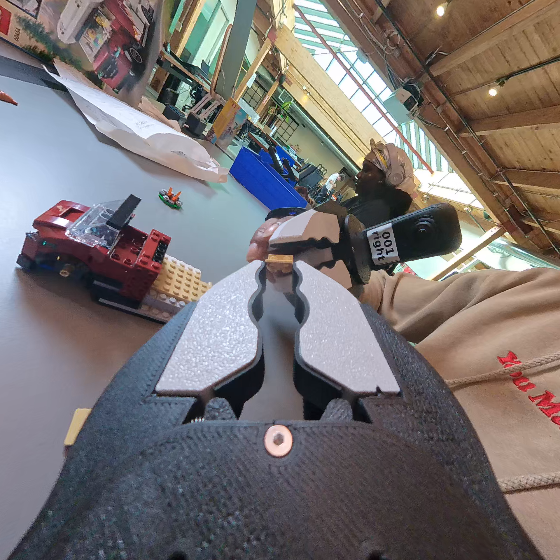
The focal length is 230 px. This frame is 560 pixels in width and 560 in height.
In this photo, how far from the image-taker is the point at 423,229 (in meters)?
0.211

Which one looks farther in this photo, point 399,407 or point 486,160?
point 486,160

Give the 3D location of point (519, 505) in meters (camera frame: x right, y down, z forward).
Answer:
(0.164, 0.154, 0.160)

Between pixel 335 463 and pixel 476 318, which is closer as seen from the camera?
pixel 335 463

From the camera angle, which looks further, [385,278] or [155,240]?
[385,278]

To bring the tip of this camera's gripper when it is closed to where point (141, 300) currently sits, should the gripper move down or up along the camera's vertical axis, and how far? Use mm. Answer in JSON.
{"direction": "down", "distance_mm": 25}

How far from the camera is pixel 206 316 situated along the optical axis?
0.088 metres

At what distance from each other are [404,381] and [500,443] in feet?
0.700

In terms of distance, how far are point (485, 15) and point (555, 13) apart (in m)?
0.770

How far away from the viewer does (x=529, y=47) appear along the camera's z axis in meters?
2.670

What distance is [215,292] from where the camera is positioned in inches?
3.94

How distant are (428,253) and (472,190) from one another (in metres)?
6.240

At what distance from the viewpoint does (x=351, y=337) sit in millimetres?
80

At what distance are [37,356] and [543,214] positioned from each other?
6.943m

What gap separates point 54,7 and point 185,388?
1.946 feet

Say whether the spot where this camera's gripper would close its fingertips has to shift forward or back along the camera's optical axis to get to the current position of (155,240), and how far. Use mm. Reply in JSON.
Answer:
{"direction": "forward", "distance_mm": 44}

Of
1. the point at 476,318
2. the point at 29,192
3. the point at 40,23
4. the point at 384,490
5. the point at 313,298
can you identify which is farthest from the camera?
the point at 40,23

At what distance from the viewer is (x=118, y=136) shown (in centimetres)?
34.0

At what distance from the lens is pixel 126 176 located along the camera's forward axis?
1.007ft

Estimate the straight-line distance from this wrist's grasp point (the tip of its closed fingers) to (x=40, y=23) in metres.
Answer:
0.548

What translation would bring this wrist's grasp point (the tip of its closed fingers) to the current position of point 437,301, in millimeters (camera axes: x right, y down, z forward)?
(237, 41, 208)

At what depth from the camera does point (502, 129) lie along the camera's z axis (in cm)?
347.5

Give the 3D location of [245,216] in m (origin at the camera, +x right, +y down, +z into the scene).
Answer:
(-0.076, -0.141, 0.520)

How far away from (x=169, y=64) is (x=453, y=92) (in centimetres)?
448.7

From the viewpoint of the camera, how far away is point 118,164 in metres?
0.314

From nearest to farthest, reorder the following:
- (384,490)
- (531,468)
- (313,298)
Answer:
1. (384,490)
2. (313,298)
3. (531,468)

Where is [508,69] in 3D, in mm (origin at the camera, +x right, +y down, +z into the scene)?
(2966, -2735, 3050)
